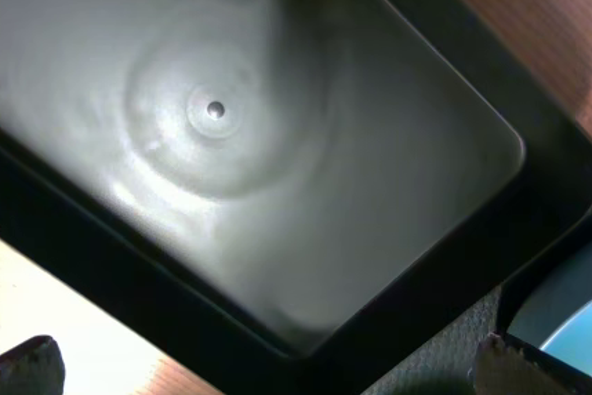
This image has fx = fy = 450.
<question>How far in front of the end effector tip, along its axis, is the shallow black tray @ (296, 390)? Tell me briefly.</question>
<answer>Looks like 9.8 cm.</answer>
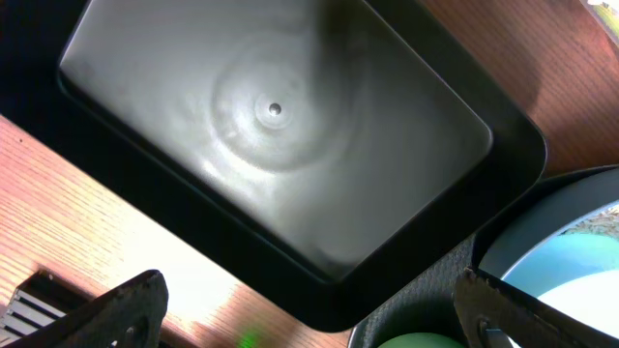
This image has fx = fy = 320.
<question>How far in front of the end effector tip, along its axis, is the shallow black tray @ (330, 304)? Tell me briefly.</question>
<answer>Looks like 10.1 cm.</answer>
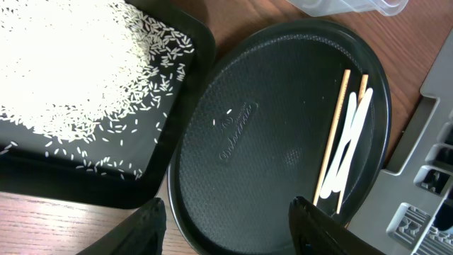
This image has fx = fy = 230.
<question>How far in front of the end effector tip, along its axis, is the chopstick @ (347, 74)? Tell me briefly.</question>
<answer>Looks like 25.8 cm.</answer>
